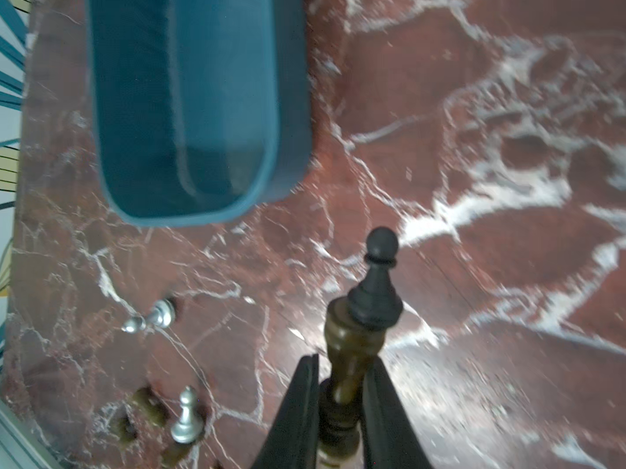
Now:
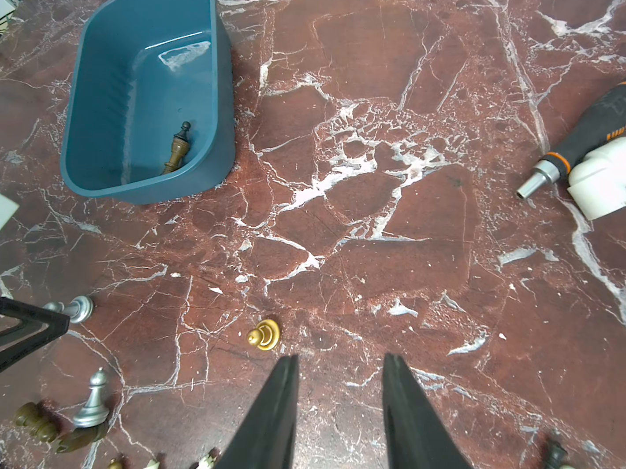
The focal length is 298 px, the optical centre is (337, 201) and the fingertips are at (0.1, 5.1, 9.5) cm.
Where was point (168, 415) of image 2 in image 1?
[256, 447]
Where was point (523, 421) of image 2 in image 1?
out of view
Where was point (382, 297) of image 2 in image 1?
[542, 424]
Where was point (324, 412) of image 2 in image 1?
out of view
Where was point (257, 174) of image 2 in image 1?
[345, 179]
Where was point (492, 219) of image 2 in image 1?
out of view
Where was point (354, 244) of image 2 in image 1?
[502, 328]
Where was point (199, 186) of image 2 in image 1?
[269, 198]
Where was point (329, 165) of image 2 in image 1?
[470, 179]
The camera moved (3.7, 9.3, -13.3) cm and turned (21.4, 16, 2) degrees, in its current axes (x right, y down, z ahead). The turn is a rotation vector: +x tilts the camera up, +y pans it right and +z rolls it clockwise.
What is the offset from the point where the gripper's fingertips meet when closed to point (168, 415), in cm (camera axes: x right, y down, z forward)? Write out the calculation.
Same point in image 1: (256, 447)
Lens distortion: small
Corrected for the turn = (256, 447) rotated by (-21.4, -16, -2) degrees = (79, 841)
Disparity in y = 841 − 415 = 426 px
Pixels from centre = 841 − 201 = 640 px
Depth = (focal length × move down − pixels from centre × move ahead) ÷ disparity = (298 × 9.3 − 640 × (-13.3)) ÷ 426 = (2771.4 − (-8512)) ÷ 426 = 11283.4 ÷ 426 = 26.5 cm
Right of the camera ≈ -15.0 cm
Down from the camera ≈ 17.9 cm
From the fingertips = (right, down, depth) − fingertips = (-15.0, 17.9, 26.5) − (0.1, 5.1, 9.5) = (-15.1, 12.8, 17.0) cm
Would closing now pinch that exact spot? no
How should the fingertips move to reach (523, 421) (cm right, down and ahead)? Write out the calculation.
Same point in image 1: out of view, so can't triangulate
Depth ≈ 23.3 cm
Right of the camera ≈ 14.6 cm
Down from the camera ≈ 16.1 cm
From the fingertips = (right, down, depth) − fingertips = (14.6, 16.1, 23.3) − (0.1, 5.1, 9.5) = (14.5, 11.0, 13.8) cm
Would closing now pinch that exact spot? no
